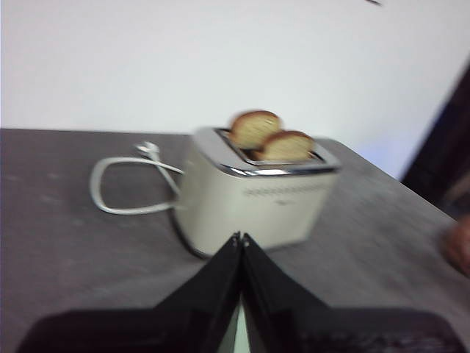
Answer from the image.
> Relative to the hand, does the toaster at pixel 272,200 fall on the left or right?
It's right for the toaster at pixel 272,200.
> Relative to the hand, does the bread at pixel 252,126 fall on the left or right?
It's right for the bread at pixel 252,126.
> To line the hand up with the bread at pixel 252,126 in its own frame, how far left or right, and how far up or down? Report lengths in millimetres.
The gripper should go 19 millimetres right and 42 millimetres down.
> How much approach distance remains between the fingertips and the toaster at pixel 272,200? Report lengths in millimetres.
Roughly 347 millimetres.
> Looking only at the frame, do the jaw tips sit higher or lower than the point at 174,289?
The jaw tips are higher in the frame.
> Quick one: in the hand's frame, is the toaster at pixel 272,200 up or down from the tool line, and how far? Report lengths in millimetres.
It's 139 millimetres down.
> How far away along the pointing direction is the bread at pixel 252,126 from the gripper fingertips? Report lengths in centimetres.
The bread at pixel 252,126 is 42.5 centimetres ahead.
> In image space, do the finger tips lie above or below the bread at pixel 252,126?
The finger tips appear below the bread at pixel 252,126 in the image.
